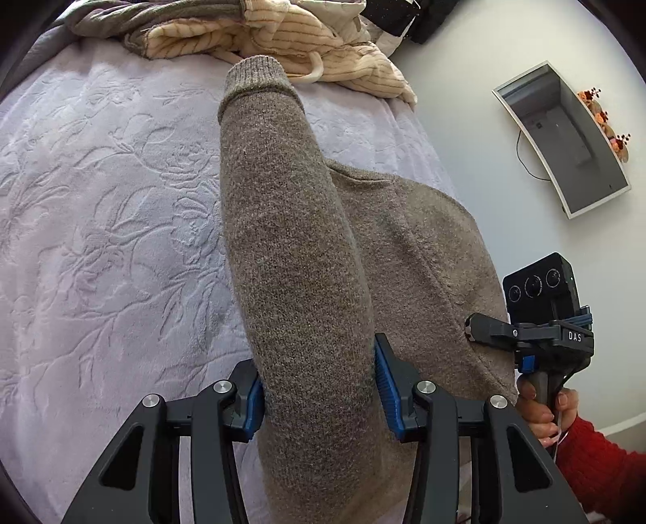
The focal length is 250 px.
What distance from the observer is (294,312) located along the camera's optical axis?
0.086m

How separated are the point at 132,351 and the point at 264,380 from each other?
0.124 metres

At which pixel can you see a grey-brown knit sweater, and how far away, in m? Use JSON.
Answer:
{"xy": [294, 258], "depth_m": 0.089}

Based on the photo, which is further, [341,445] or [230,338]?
[230,338]

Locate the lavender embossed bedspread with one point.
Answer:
(100,209)

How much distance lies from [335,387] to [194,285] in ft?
0.460

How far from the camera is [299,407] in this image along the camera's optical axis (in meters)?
0.079

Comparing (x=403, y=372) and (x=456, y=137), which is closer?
(x=403, y=372)

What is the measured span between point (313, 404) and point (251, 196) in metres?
0.081

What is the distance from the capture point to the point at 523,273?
0.189m

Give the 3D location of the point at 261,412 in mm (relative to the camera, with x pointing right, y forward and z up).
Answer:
(-23, 79, -50)

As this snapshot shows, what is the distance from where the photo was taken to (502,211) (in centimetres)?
94.2

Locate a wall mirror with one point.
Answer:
(565,137)

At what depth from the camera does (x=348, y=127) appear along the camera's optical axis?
35.3cm

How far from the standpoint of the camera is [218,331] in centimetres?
17.5

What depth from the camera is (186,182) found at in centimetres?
18.2

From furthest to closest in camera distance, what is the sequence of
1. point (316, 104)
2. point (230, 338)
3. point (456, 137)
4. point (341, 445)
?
point (456, 137) > point (316, 104) > point (230, 338) > point (341, 445)

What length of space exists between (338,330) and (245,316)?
3.5 cm

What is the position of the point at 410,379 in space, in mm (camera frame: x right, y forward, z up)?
(31, 82, -38)

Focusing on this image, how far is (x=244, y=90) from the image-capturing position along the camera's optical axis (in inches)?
3.84
